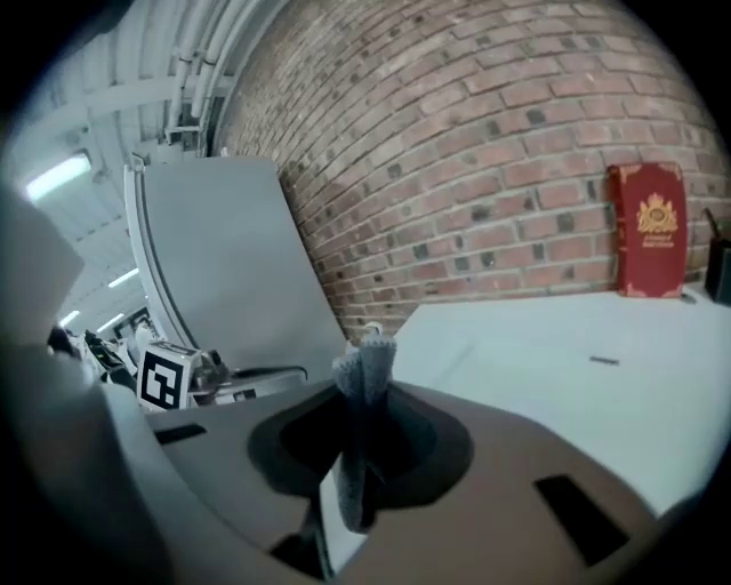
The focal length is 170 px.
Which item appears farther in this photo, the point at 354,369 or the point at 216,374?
the point at 216,374

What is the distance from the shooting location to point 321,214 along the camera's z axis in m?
0.62

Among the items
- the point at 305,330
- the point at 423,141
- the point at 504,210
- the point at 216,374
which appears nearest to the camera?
the point at 216,374

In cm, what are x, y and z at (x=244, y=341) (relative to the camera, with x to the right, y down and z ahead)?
(-38.8, 14.7, 46.0)

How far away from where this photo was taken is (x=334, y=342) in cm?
73.4

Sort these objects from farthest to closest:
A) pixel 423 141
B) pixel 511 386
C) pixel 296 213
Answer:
1. pixel 296 213
2. pixel 423 141
3. pixel 511 386

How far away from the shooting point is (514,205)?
0.28m

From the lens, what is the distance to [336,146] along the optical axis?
455 mm

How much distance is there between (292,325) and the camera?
1.960 feet

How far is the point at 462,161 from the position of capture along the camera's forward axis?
1.003 feet

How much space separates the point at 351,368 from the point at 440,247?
1.410 ft

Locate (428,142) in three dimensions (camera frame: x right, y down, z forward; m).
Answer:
(0.144, -0.366, 0.322)

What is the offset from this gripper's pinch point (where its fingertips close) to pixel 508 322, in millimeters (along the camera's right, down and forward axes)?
(307, 8, 200)

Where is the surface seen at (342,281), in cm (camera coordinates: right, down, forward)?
(-11.4, -5.3, 72.3)

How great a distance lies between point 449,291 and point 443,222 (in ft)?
0.64

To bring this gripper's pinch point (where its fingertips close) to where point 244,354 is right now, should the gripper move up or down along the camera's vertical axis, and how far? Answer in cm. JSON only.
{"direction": "down", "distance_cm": 13.6}

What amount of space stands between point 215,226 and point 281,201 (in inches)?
10.97

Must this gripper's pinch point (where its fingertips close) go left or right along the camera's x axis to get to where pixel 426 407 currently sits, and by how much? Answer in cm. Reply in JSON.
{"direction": "right", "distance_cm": 3.3}

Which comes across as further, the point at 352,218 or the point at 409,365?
the point at 352,218

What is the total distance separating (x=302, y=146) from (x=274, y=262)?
0.47 meters

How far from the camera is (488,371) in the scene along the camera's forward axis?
0.767 ft

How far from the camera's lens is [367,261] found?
59.6 cm

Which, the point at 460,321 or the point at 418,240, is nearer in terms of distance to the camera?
the point at 460,321

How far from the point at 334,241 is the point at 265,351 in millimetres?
468

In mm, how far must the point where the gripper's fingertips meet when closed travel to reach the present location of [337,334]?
672

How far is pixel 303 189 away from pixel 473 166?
2.019ft

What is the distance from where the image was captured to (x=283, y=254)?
0.60 m
